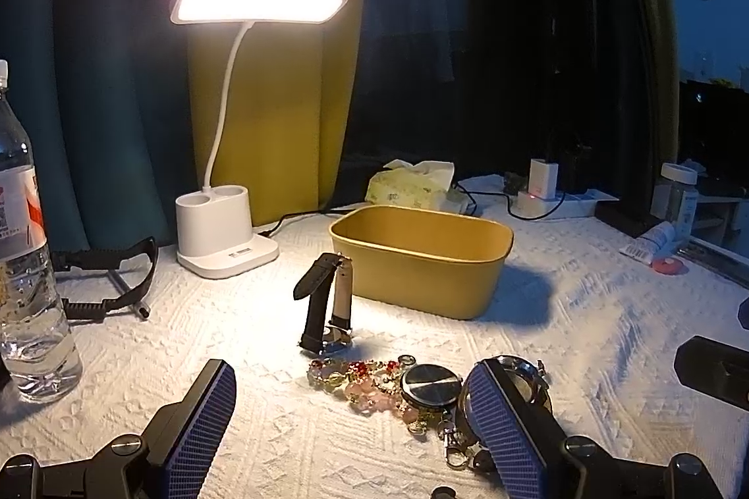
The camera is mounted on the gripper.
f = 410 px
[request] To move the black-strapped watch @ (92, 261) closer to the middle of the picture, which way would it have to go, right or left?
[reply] Right.
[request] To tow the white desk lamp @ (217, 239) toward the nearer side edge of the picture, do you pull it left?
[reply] Yes.
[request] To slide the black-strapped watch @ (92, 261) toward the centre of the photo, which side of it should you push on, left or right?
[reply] Left.
